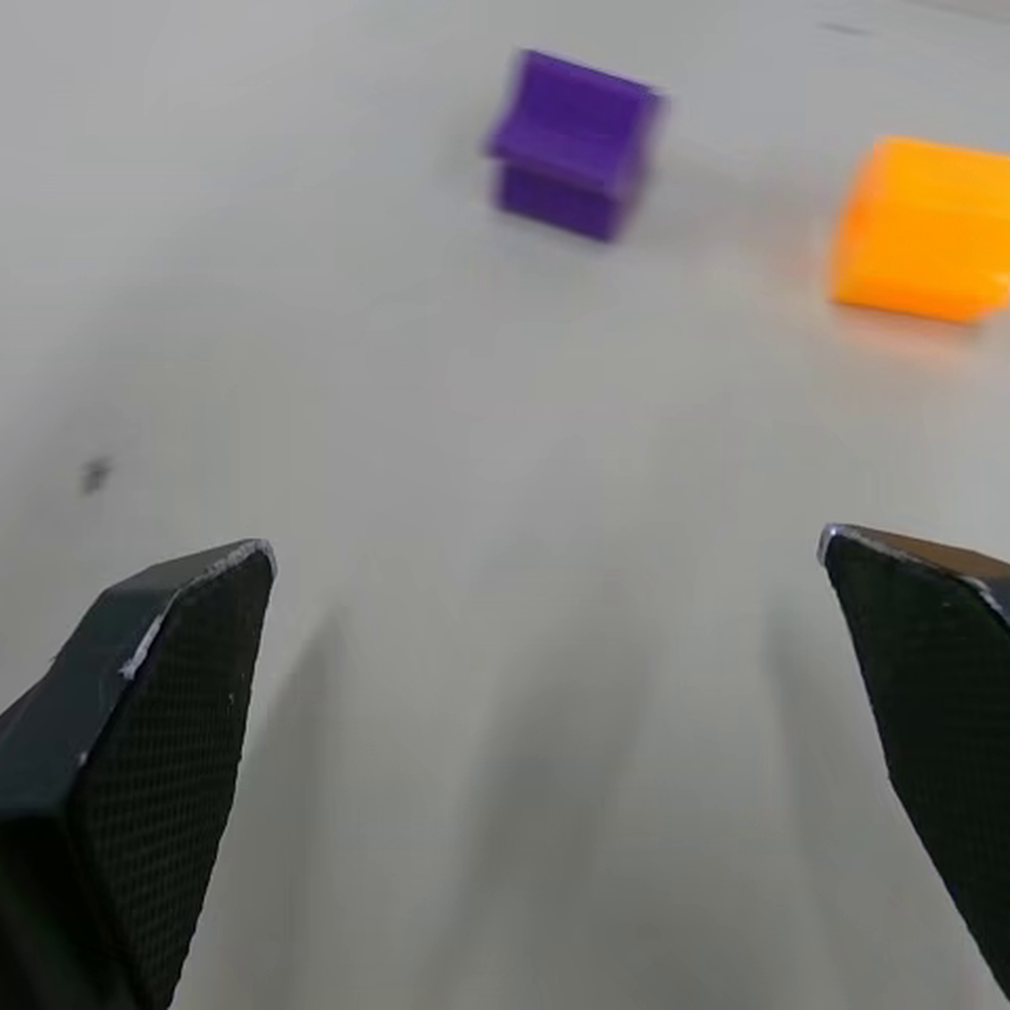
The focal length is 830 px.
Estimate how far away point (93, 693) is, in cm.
6.3
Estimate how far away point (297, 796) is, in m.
0.115
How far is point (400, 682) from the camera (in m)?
0.125
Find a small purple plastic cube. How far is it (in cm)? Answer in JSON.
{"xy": [575, 142], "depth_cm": 17.1}
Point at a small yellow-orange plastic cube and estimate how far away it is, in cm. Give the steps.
Position in the image: (941, 226)
Edges: (927, 317), (956, 147)
Span in the image = sqrt((956 - 927)^2 + (317 - 147)^2) = 172 px
True span: about 3.2 cm
Distance from the camera = focal length * true span / span in the image = 830 * 3.2 / 172 = 15.4 cm
